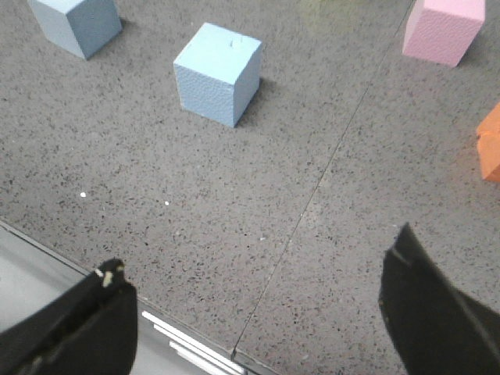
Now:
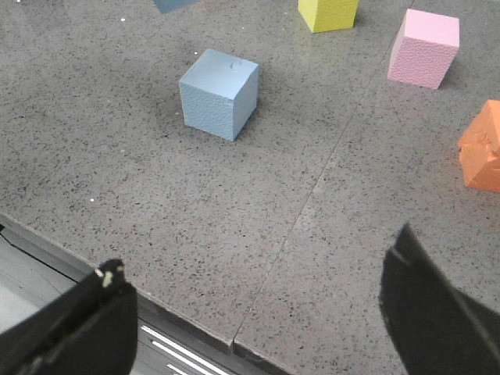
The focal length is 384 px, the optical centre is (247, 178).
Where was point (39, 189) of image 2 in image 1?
[26, 182]
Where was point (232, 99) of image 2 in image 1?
[232, 84]
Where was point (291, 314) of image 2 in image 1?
[295, 321]
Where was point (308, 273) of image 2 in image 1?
[314, 276]
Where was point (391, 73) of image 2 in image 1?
[406, 47]
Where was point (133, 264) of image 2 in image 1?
[129, 266]
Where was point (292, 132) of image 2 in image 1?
[297, 117]
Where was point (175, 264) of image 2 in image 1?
[172, 266]
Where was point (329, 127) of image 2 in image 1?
[337, 111]
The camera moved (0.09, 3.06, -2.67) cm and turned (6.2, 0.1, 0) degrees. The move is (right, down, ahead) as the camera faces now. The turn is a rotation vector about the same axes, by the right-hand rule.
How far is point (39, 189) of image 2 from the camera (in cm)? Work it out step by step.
Match in image 1: (26, 182)
Lens distortion: small
With the camera's turn undone = (26, 182) rotated by (-6.2, -0.1, 0) degrees = (24, 224)
Disparity in y = 224 - 189 = 35 px
Pixels from centre = 224 - 178 = 46 px
Depth = (focal length * move down - pixels from centre * move ahead) / disparity = (384 * 3.06 - 46 * (-2.67)) / 35 = (1175.04 - (-122.82)) / 35 = 1297.86 / 35 = 37.1 cm
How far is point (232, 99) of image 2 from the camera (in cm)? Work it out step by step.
Match in image 1: (232, 84)
Lens distortion: small
With the camera's turn undone = (232, 84) rotated by (-6.2, -0.1, 0) degrees = (232, 127)
Disparity in y = 127 - 99 = 28 px
Pixels from centre = 127 - 178 = -51 px
Depth = (focal length * move down - pixels from centre * move ahead) / disparity = (384 * 3.06 - (-51) * (-2.67)) / 28 = (1175.04 - 136.17) / 28 = 1038.87 / 28 = 37.1 cm
